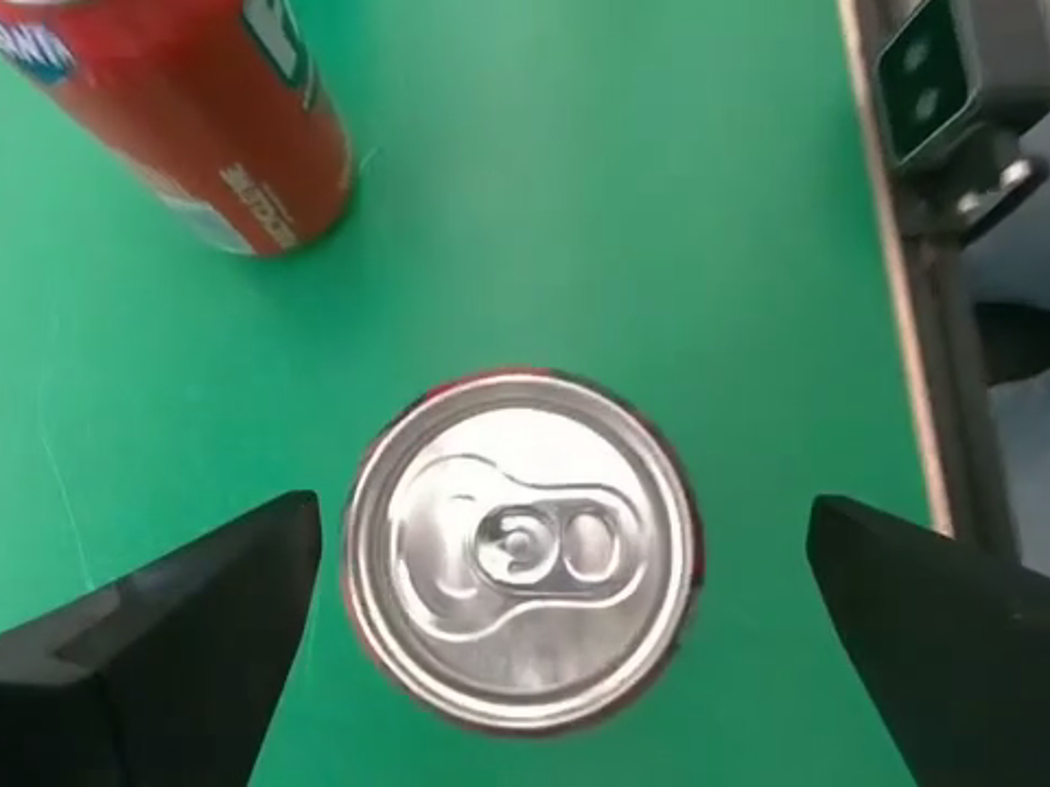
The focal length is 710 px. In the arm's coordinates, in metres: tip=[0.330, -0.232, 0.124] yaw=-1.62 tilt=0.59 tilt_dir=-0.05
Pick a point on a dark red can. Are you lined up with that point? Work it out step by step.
Dark red can: pixel (519, 545)
Spot straight below the gripper: (568, 523)
Offset right in the picture ≈ -0.007 m
Offset up in the picture ≈ -0.003 m
Picture right, in the arm's axes = (cos(yaw), sin(yaw)) = (cos(-1.62), sin(-1.62)) = (-0.049, -0.999)
Picture up, in the arm's axes = (-sin(yaw), cos(yaw)) = (0.999, -0.049)
Move = offset right × picture right + offset up × picture up = -0.007 × (-0.049, -0.999) + (-0.003) × (0.999, -0.049) = (-0.003, 0.007) m
Goal = tip + move = (0.330, -0.232) + (-0.003, 0.007) = (0.327, -0.225) m
Distance to move = √((-0.003)² + 0.007²) = 0.008 m
Lined up (within 0.02 m)? 0.008 < 0.02, so yes
